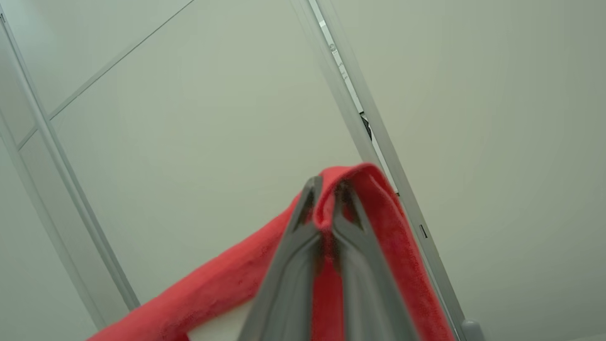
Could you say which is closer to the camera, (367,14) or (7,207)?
(367,14)

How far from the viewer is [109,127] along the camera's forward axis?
92.5cm

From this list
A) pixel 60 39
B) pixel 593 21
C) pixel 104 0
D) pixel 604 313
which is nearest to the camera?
pixel 593 21

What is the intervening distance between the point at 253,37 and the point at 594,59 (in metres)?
0.690

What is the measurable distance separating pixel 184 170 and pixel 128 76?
0.302 metres

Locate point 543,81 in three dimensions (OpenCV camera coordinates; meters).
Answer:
(0.463, -0.171, 0.562)

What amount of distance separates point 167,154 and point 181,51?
281 mm

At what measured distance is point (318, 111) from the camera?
718 millimetres

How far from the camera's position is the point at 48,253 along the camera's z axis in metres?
0.999

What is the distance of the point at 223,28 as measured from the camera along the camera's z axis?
0.741m

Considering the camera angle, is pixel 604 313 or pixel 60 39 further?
pixel 60 39

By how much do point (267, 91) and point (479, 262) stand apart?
2.048 feet

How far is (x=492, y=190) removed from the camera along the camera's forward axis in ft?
2.098

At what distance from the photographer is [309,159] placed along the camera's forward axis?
2.465 ft

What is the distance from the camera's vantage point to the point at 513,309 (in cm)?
66.7

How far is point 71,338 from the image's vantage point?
957 millimetres

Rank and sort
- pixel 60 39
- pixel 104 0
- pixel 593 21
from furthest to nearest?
1. pixel 60 39
2. pixel 104 0
3. pixel 593 21

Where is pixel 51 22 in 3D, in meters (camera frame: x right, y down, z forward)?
(-0.749, -0.440, 0.916)

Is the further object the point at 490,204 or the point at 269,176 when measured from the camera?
the point at 269,176

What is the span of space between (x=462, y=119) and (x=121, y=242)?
41.27 inches

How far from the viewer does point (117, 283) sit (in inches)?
41.37

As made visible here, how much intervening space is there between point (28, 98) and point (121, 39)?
17.94 inches

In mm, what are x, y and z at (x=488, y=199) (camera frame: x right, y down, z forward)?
(397, 63, 646)
